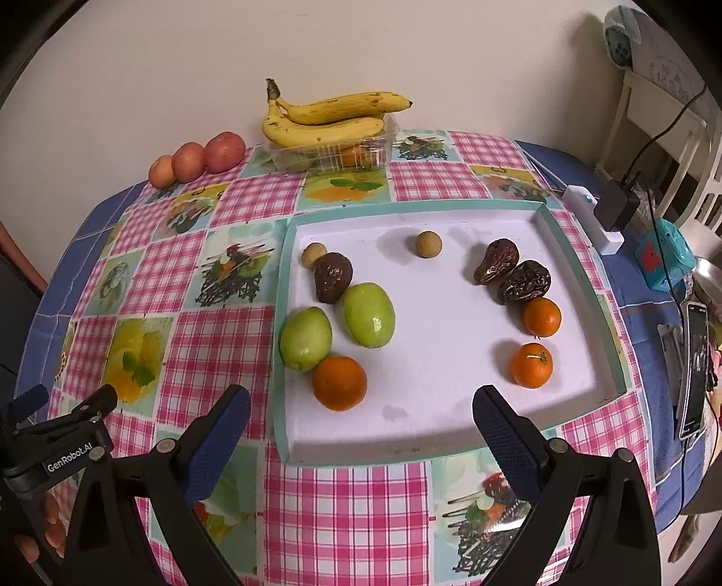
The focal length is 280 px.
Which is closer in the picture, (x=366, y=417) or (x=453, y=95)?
(x=366, y=417)

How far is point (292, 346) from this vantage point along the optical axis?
19.4 cm

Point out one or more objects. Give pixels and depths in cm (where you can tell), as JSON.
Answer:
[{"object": "phone", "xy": [695, 370]}, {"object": "teal gadget", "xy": [676, 257]}, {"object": "white power strip", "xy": [591, 217]}, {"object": "white tray", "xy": [451, 419], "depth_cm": 19.1}]

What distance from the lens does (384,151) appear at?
1.098 ft

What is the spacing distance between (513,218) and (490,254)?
0.328 feet

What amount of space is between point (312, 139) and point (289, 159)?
4.7cm

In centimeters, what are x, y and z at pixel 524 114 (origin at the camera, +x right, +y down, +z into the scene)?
(32.8, -38.8, 37.3)

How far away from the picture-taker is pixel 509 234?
0.275 m

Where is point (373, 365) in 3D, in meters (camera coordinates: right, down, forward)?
(0.011, 0.045, 0.218)

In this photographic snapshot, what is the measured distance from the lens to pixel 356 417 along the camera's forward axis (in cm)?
19.9

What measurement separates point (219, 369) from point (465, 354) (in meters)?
0.218

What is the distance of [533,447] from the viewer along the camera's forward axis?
62 millimetres

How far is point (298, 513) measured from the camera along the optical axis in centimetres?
16.3

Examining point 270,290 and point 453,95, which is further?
point 453,95

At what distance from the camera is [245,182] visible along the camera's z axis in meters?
0.378

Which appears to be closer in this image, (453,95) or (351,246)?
(351,246)

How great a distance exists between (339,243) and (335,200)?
0.074 metres

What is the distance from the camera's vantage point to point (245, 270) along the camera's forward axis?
11.26 inches
